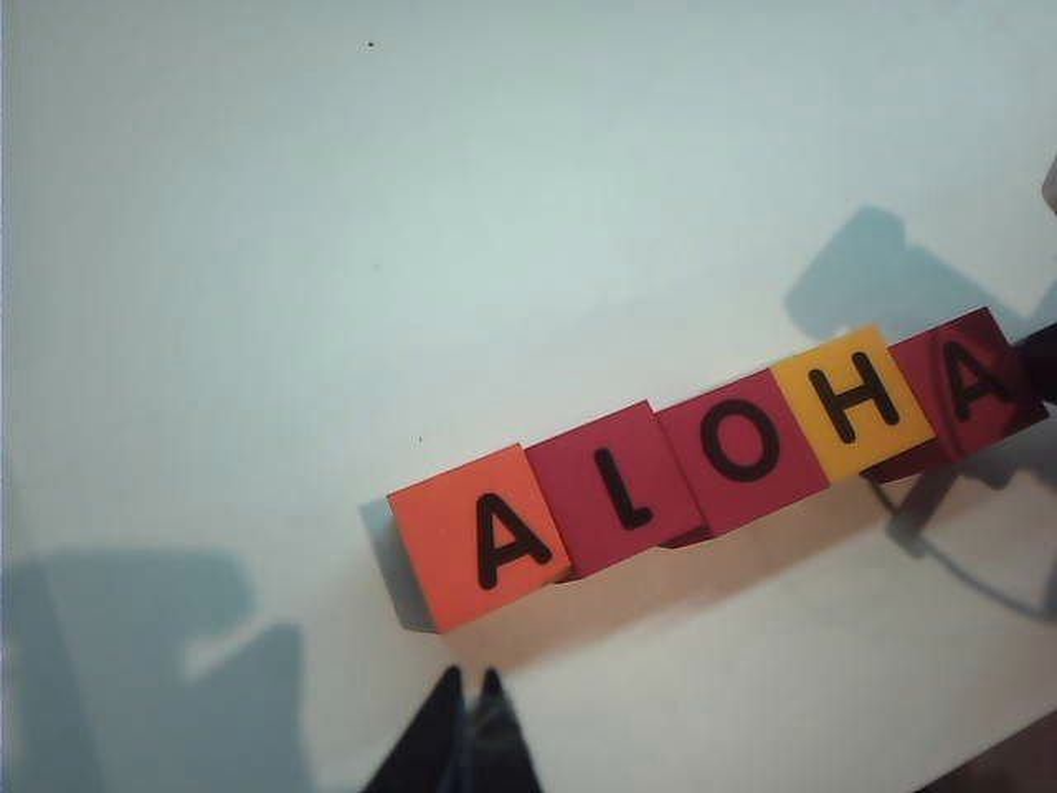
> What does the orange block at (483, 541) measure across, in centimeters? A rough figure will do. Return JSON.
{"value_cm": 5}
